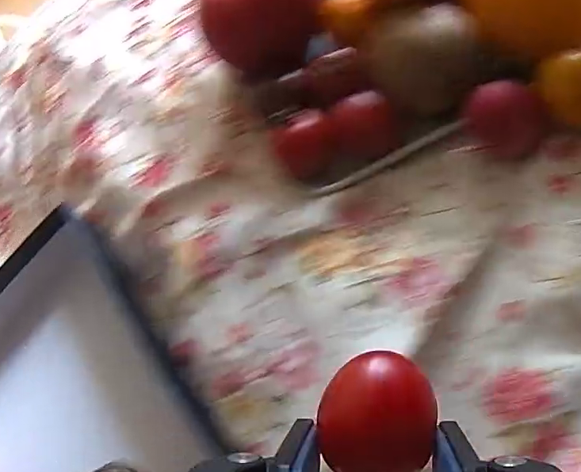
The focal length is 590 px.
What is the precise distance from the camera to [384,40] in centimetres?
27.5

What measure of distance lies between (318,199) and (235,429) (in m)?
0.116

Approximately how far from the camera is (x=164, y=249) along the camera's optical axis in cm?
31.3

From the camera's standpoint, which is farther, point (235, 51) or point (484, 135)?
point (235, 51)

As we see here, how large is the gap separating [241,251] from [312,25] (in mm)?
129

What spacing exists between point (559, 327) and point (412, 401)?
11.8 cm

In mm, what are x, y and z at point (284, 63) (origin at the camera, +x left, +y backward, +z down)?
(5, -317, -95)

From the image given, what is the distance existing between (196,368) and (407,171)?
140mm

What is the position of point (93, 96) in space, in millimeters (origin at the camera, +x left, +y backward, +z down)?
(153, -429, -108)

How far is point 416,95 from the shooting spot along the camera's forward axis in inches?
10.62

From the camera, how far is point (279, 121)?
0.290 m

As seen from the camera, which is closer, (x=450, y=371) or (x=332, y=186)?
(x=450, y=371)

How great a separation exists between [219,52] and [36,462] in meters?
0.262

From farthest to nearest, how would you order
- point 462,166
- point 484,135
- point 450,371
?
point 462,166, point 484,135, point 450,371

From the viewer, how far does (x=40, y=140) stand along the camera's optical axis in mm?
477

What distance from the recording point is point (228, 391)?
0.879 feet

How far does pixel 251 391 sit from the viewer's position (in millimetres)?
262

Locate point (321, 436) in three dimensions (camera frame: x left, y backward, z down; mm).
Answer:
(-6, -126, 45)

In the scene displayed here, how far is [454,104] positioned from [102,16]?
368mm

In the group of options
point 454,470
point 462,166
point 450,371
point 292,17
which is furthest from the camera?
point 292,17

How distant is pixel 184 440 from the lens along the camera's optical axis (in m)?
0.284

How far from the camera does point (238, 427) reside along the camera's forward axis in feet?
0.856
